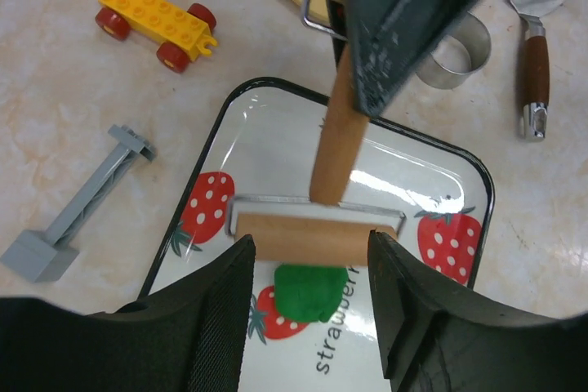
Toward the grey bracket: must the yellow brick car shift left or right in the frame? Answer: left
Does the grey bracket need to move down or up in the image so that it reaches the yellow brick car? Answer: up
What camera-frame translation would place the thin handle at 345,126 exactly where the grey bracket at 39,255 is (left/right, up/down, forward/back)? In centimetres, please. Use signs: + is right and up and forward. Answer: -22.5, -8.1, +8.2
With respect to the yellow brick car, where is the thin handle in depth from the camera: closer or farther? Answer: closer
